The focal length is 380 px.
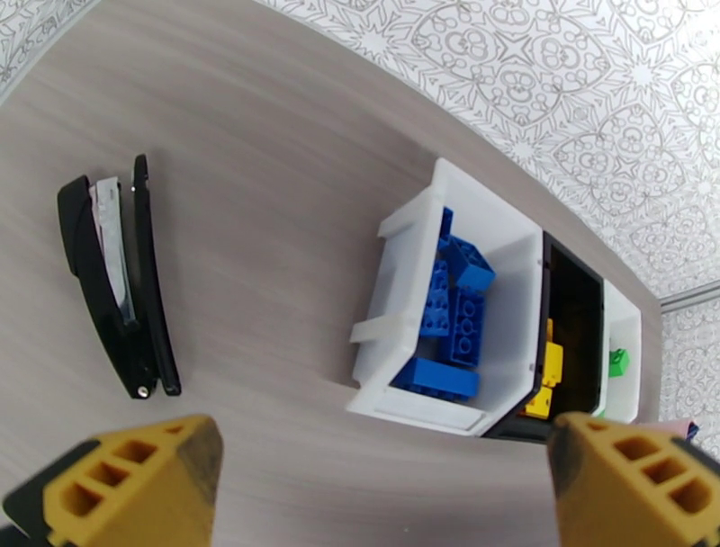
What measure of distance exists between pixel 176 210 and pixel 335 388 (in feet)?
0.555

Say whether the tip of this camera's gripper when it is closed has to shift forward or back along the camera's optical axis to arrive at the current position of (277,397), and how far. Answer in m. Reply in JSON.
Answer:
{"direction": "forward", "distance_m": 0.146}

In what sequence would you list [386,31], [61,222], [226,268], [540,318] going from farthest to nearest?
[386,31] → [540,318] → [226,268] → [61,222]

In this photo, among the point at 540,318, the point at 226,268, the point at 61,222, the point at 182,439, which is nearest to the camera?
the point at 182,439

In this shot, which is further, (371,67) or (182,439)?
(371,67)

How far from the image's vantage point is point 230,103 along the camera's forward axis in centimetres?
27.6

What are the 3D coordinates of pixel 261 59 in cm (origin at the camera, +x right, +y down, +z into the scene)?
(-10.9, -19.1, 30.3)

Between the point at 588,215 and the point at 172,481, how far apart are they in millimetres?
636

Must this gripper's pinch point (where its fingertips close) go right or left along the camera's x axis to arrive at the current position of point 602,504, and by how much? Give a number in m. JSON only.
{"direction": "right", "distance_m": 0.049}

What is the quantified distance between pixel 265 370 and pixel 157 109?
0.219 metres

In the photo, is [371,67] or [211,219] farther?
[371,67]

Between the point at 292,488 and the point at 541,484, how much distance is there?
0.945 feet

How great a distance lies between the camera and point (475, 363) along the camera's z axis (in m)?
0.298

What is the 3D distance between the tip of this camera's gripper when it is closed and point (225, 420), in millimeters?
169

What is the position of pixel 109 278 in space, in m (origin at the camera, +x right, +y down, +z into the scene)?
(-0.160, 0.010, 0.179)

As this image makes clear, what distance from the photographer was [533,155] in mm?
474

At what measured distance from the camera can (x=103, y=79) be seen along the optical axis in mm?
217

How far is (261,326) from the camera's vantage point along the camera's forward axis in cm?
24.5

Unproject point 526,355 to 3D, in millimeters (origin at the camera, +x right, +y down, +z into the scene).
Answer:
(112, 70, 260)

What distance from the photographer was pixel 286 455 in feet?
0.742

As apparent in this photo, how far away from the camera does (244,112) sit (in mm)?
281

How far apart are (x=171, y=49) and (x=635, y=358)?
2.010 ft

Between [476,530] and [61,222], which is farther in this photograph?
[476,530]

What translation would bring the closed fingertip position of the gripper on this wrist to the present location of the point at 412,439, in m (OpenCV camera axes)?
(0.026, 0.095, 0.188)

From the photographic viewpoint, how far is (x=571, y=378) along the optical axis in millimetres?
333

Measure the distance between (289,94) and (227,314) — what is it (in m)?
0.200

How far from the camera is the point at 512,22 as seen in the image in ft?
1.023
